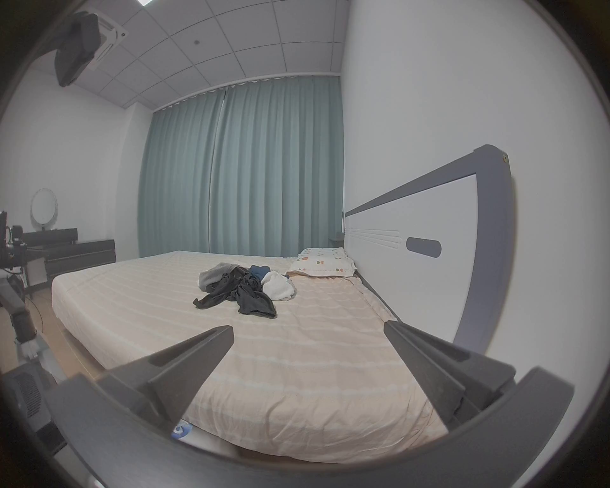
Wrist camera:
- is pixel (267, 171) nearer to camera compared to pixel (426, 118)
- No
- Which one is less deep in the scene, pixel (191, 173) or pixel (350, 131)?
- Pixel (350, 131)
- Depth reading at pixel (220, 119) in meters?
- About 1.81 m
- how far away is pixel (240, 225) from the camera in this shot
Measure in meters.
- About 1.96 m
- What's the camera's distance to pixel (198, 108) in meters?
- About 1.81 m
